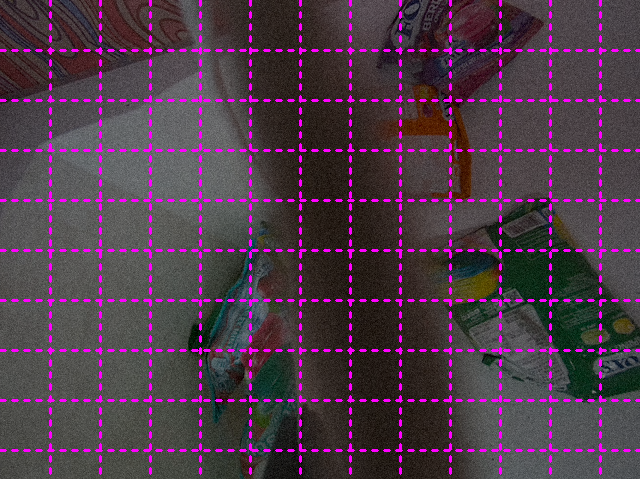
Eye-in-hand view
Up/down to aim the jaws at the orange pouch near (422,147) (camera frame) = up
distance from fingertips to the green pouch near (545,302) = 28 cm
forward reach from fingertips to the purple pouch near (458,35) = 34 cm
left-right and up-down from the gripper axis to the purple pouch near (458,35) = right: 18 cm and up: 12 cm
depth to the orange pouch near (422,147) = 34 cm
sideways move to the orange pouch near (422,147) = right: 14 cm
